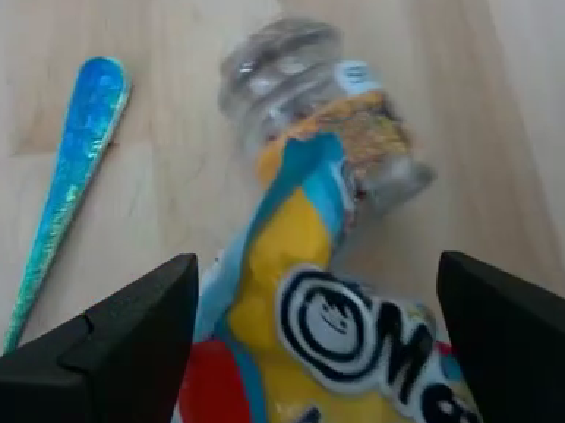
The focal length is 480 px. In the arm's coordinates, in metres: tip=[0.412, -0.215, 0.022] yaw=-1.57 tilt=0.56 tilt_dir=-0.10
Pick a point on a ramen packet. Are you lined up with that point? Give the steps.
Ramen packet: at (315, 352)
Spot straight below the gripper: (320, 272)
Gap right in the picture ≈ -0.004 m
Gap up in the picture ≈ -0.015 m
Picture right, in the arm's axes = (cos(yaw), sin(yaw)) = (cos(-1.57), sin(-1.57)) = (0.001, -1.000)
Picture up, in the arm's axes = (-sin(yaw), cos(yaw)) = (1.000, 0.001)
Move = gap right * picture right + gap up * picture up = -0.004 * (0.001, -1.000) + (-0.015) * (1.000, 0.001) = (-0.015, 0.004) m
Goal = tip + move = (0.412, -0.215) + (-0.015, 0.004) = (0.397, -0.211) m
Length of the move = sqrt((-0.015)^2 + 0.004^2) = 0.016 m
Lined up (within 0.02 m)? 0.016 < 0.02, so yes
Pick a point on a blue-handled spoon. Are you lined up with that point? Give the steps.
Blue-handled spoon: at (75, 192)
Spot straight below the gripper: (320, 272)
Gap right in the picture ≈ -0.069 m
Gap up in the picture ≈ 0.025 m
Picture right, in the arm's axes = (cos(yaw), sin(yaw)) = (cos(-1.57), sin(-1.57)) = (0.001, -1.000)
Picture up, in the arm's axes = (-sin(yaw), cos(yaw)) = (1.000, 0.001)
Move = gap right * picture right + gap up * picture up = -0.069 * (0.001, -1.000) + 0.025 * (1.000, 0.001) = (0.025, 0.069) m
Goal = tip + move = (0.412, -0.215) + (0.025, 0.069) = (0.437, -0.146) m
Length of the move = sqrt(0.025^2 + 0.069^2) = 0.073 m
Lined up (within 0.02 m)? 0.073 >= 0.02, so no
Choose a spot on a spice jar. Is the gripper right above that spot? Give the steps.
Spice jar: at (325, 111)
Spot straight below the gripper: (320, 272)
Gap right in the picture ≈ 0.001 m
Gap up in the picture ≈ 0.037 m
Picture right, in the arm's axes = (cos(yaw), sin(yaw)) = (cos(-1.57), sin(-1.57)) = (0.001, -1.000)
Picture up, in the arm's axes = (-sin(yaw), cos(yaw)) = (1.000, 0.001)
Move = gap right * picture right + gap up * picture up = 0.001 * (0.001, -1.000) + 0.037 * (1.000, 0.001) = (0.037, -0.001) m
Goal = tip + move = (0.412, -0.215) + (0.037, -0.001) = (0.449, -0.216) m
Length of the move = sqrt(0.037^2 + (-0.001)^2) = 0.037 m
Lined up (within 0.02 m)? 0.037 >= 0.02, so no
